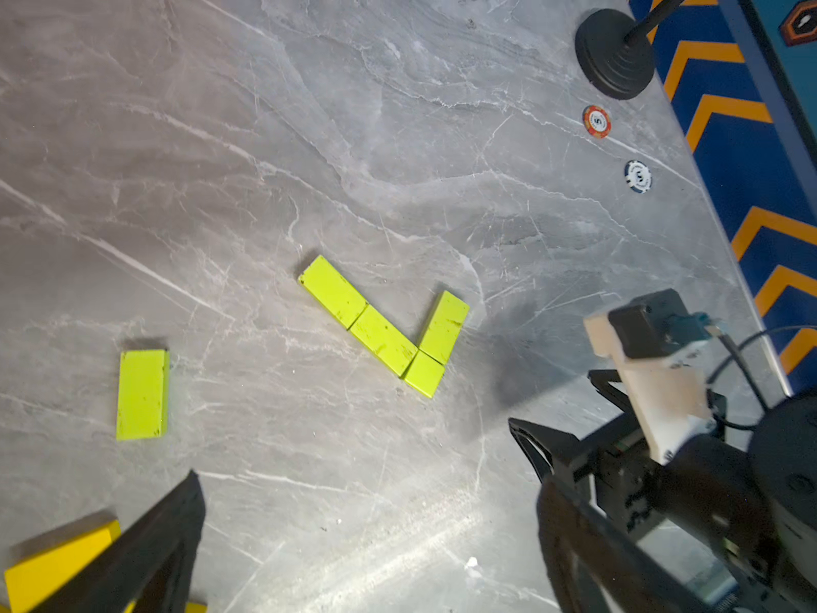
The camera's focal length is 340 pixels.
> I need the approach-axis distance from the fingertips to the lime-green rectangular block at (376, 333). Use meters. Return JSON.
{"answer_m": 0.197}
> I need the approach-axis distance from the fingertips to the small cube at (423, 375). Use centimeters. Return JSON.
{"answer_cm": 18.4}
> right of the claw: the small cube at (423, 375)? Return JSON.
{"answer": true}
